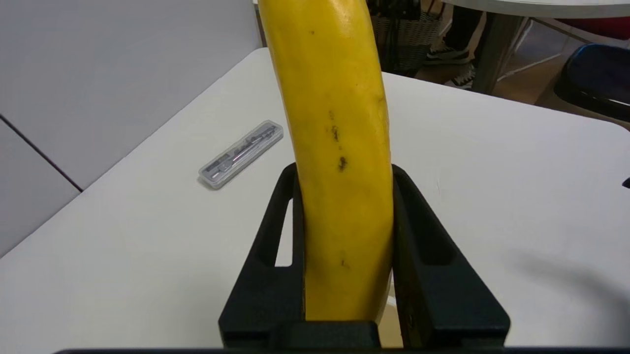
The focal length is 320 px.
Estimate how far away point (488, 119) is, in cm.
44.1
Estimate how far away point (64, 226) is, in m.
0.388
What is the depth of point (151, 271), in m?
0.339
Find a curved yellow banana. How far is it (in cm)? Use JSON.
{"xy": [318, 30], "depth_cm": 8.4}
